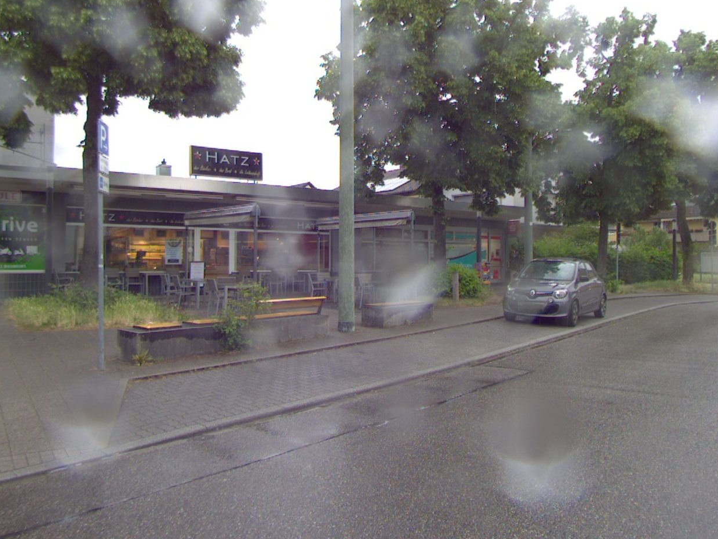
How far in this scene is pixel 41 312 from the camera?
1170cm

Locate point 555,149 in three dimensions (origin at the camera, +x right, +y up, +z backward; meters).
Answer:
(8.94, 5.30, -27.00)

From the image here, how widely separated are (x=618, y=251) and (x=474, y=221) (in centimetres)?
1480

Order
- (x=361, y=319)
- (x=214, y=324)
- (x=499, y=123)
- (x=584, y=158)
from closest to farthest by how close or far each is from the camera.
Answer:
(x=214, y=324) → (x=361, y=319) → (x=499, y=123) → (x=584, y=158)

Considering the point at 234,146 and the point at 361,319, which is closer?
the point at 361,319

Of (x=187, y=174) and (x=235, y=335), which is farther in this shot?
(x=187, y=174)

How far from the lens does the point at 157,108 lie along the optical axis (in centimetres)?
1568

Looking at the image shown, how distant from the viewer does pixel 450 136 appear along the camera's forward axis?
19.0m

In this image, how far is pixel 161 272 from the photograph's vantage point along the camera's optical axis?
19923mm

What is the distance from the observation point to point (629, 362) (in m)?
8.78

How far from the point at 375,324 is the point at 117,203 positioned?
11.5 meters

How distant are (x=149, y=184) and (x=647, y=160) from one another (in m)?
18.9

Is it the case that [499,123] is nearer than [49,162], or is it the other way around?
[49,162]

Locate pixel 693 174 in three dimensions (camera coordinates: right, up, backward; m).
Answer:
(15.31, 4.21, -27.68)

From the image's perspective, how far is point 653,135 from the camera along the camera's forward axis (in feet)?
75.4

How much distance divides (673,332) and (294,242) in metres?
17.2

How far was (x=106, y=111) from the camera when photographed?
15.0 m

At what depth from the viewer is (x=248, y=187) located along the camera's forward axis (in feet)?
66.7

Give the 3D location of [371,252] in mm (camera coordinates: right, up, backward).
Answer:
(521, 751, -25760)

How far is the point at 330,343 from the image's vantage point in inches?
381

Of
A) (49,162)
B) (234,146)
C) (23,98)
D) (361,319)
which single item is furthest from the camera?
(234,146)

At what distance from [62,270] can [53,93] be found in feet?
28.4

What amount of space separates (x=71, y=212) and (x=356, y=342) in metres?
12.7
